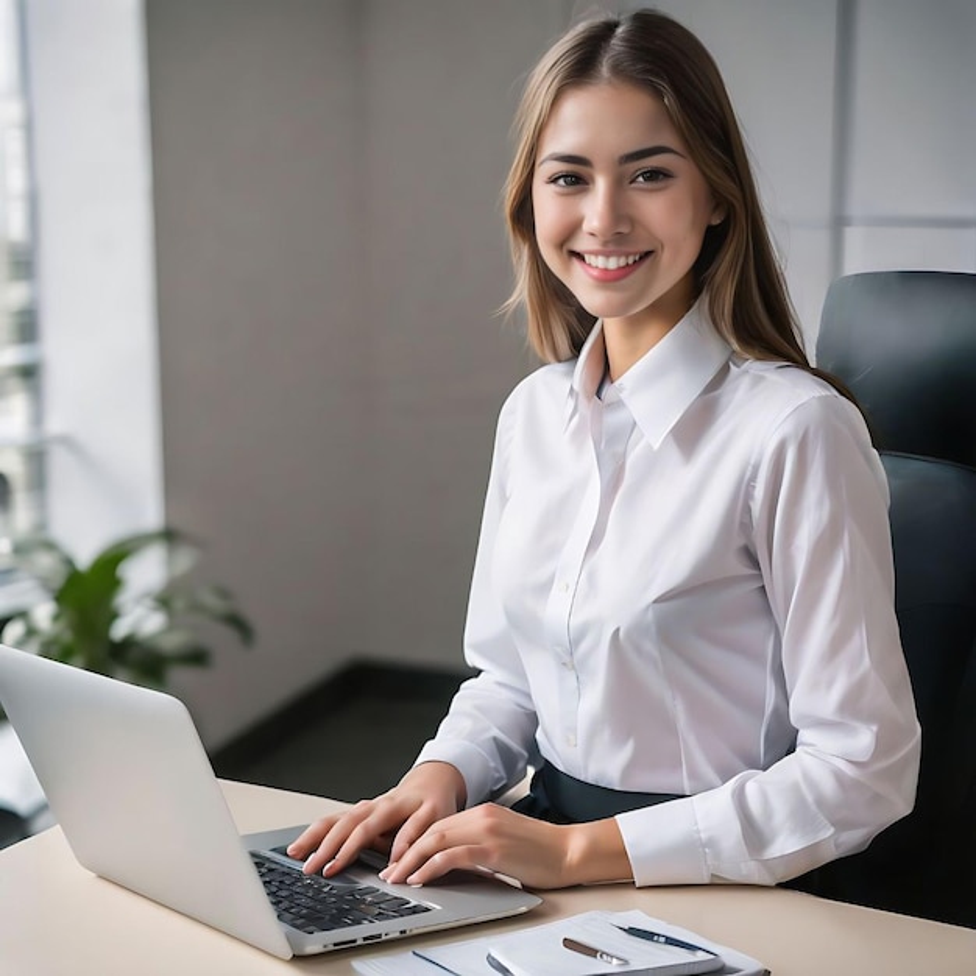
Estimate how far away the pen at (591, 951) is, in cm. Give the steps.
Edge pixels: (562, 941), (627, 965)
Physical size parallel to the image plane: about 4.9 cm
Size in the image = sqrt((627 - 562)^2 + (965 - 941)^2) = 69 px
Focal length: about 1460 px
Distance from the camera = focal length * physical size / size in the image = 1460 * 4.9 / 69 = 103.7 cm
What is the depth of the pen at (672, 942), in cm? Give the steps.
Edge pixels: (616, 927), (714, 951)
Physical size parallel to the image plane: about 7.3 cm
Size in the image = sqrt((714 - 616)^2 + (951 - 927)^2) = 101 px
Distance from the camera = focal length * physical size / size in the image = 1460 * 7.3 / 101 = 105.5 cm
